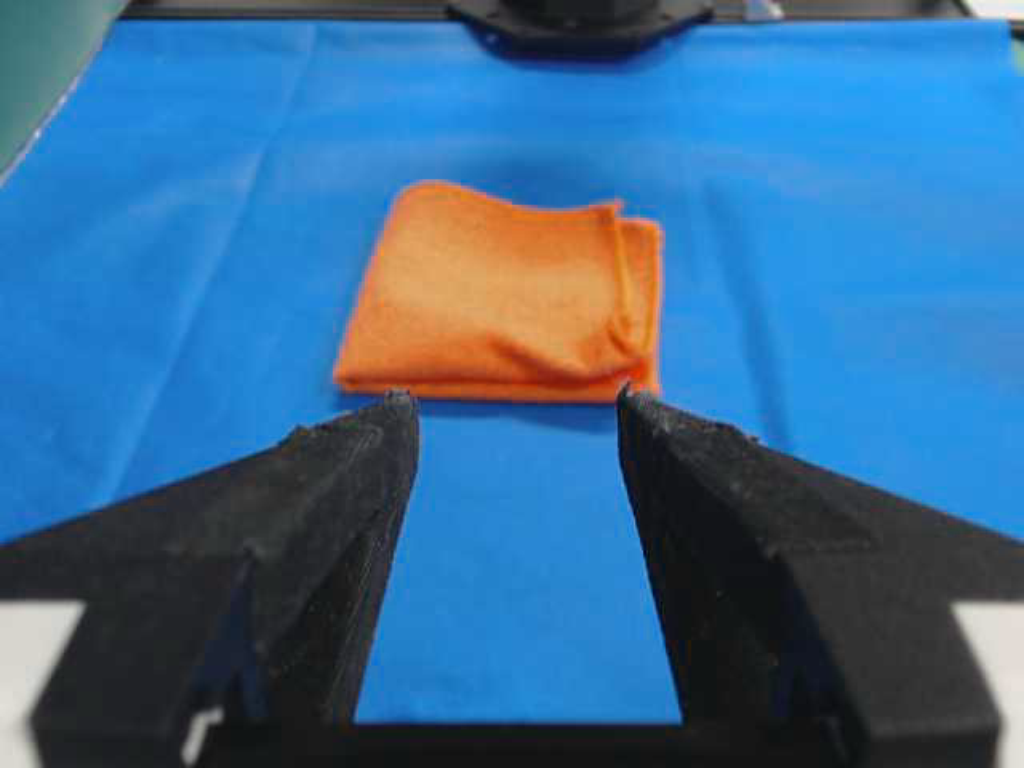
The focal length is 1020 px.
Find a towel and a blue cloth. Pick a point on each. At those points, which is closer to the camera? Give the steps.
Towel: pixel (496, 300), depth ~ 49.1 cm
Blue cloth: pixel (823, 168), depth ~ 61.6 cm
Compare the depths: 49.1 < 61.6
Answer: towel
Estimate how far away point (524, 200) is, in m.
0.594
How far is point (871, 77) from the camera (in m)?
0.703
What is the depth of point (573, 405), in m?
0.463
